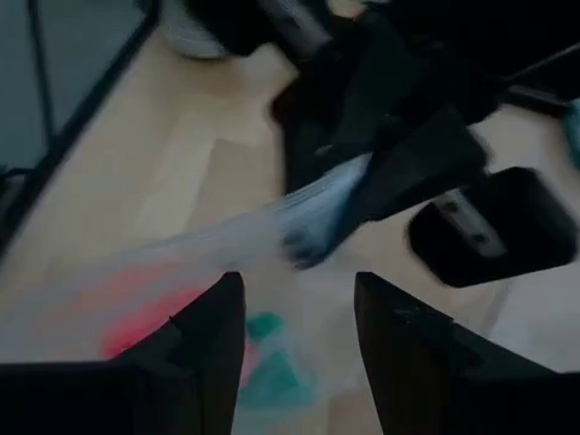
- estimated depth of the surface at <285, 207>: 111 mm.
- depth of the surface at <332, 361>: 288 mm.
- the surface at <388, 184> or the surface at <386, 259> farther away: The surface at <386, 259>.
- the surface at <367, 286> z distance from camera: 95 mm.
- deeper object, the surface at <315, 378> vs the surface at <158, 404>: The surface at <315, 378>.
- measured distance the surface at <388, 184> to the surface at <386, 259>: 240 mm.
